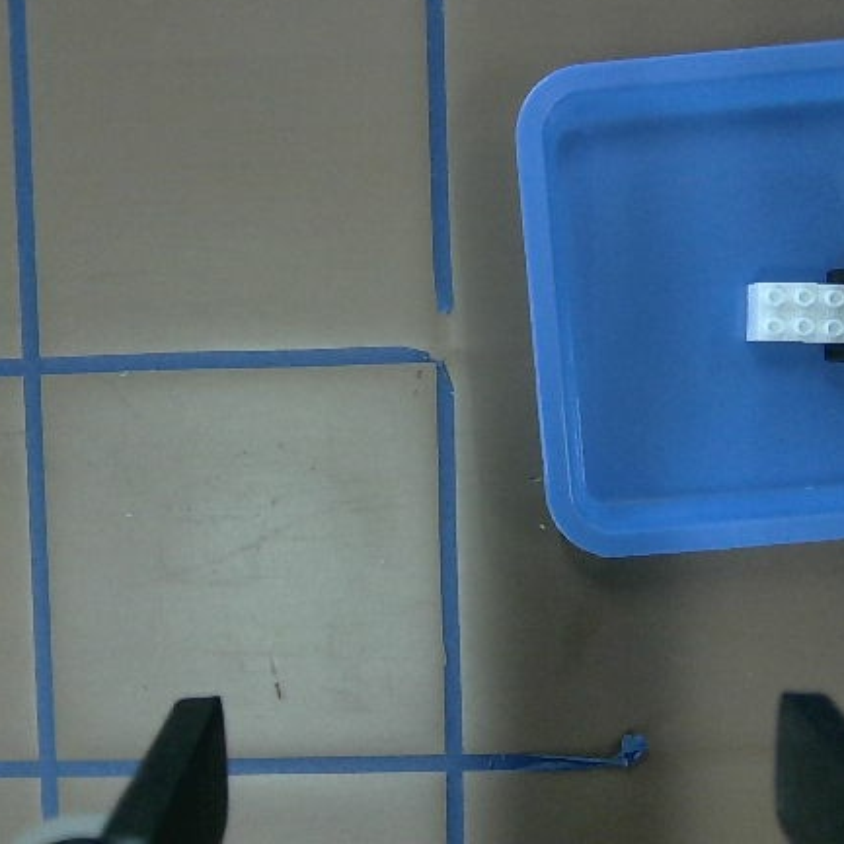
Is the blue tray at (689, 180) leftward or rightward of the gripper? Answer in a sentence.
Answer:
From the hand's current position, the blue tray at (689, 180) is to the right.
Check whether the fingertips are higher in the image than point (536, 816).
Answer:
Yes.
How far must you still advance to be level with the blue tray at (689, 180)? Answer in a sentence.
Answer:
Moving straight along its axis, the tool tip reaches the level of the blue tray at (689, 180) after 36.6 cm.
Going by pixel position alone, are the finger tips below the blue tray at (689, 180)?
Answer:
Yes.
